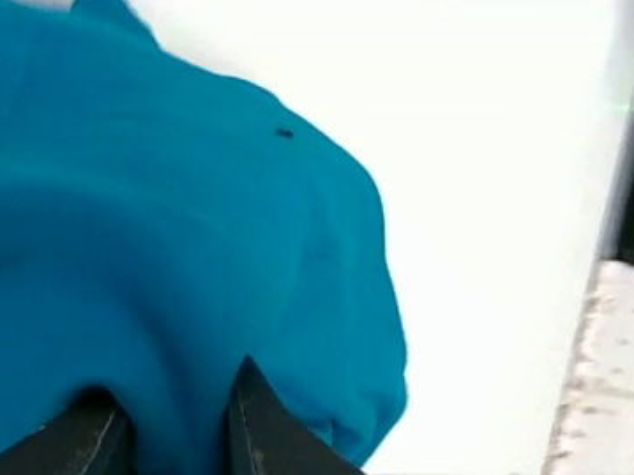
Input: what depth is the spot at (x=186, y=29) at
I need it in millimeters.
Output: about 290 millimeters
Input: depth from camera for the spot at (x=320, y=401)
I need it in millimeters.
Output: about 170 millimeters
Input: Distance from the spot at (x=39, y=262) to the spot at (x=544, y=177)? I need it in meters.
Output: about 0.33 meters
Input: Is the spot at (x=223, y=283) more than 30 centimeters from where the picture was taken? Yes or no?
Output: no
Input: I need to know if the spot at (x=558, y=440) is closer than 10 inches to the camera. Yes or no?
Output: no
